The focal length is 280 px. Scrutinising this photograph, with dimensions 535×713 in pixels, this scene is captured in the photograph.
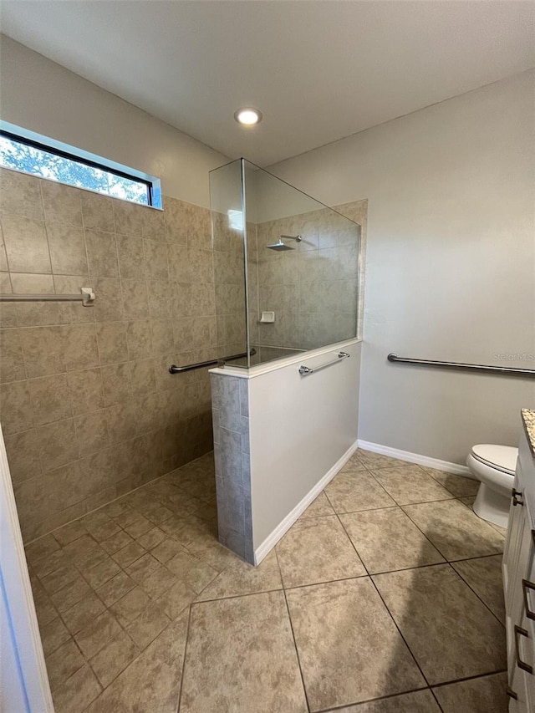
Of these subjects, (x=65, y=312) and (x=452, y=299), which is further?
(x=452, y=299)

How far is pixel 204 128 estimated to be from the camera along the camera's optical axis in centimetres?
212

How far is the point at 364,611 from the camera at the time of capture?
1.24 meters

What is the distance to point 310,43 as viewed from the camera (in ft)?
4.74

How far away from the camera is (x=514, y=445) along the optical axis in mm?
1967

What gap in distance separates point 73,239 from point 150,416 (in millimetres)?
1274

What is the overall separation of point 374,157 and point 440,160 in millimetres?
480

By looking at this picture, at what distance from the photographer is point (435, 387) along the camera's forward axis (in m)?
2.18

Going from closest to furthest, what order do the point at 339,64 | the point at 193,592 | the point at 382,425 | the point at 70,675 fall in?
the point at 70,675 → the point at 193,592 → the point at 339,64 → the point at 382,425

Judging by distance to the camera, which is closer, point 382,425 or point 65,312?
point 65,312

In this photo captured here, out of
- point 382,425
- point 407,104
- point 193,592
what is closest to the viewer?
point 193,592

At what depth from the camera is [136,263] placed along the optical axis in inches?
77.3

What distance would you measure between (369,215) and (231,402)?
1.93m

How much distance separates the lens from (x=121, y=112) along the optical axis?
5.95 ft

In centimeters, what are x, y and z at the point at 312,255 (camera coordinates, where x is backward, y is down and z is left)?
(-234, -84, -37)

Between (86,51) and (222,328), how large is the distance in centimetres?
159

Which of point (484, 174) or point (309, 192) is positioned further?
point (309, 192)

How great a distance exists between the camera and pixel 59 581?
1.39 meters

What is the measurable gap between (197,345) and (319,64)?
6.54 ft

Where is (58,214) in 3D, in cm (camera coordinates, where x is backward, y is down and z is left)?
(-157, -80, 117)

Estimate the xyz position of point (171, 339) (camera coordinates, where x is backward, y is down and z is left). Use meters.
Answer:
(-2.25, -0.13, 0.77)

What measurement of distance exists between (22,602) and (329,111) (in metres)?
2.83

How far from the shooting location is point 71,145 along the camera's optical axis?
1610mm
